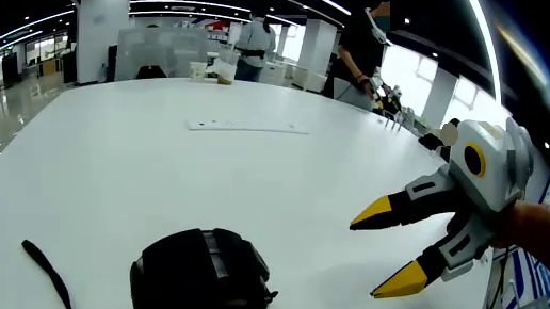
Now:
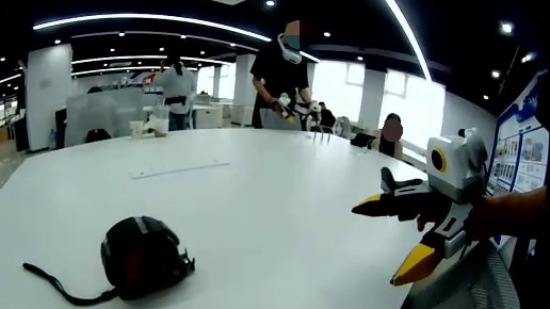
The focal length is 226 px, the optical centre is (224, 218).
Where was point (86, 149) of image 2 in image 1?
[136, 87]
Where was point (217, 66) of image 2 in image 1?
[285, 25]
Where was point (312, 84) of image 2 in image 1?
[382, 66]
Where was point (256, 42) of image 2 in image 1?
[331, 9]
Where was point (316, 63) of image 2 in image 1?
[388, 46]
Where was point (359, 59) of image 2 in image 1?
[434, 55]
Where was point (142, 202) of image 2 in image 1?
[199, 167]
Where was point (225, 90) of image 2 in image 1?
[290, 50]
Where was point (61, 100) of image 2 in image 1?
[115, 36]
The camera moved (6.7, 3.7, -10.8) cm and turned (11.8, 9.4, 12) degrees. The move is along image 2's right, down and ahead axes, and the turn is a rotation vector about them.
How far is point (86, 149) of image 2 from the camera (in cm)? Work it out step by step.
In image 1: (136, 87)
Lens distortion: too large to triangulate
Estimated depth ≈ 81.0 cm
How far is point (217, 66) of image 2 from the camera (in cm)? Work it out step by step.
In image 1: (285, 25)
Lens distortion: too large to triangulate
Estimated depth ≈ 561.6 cm
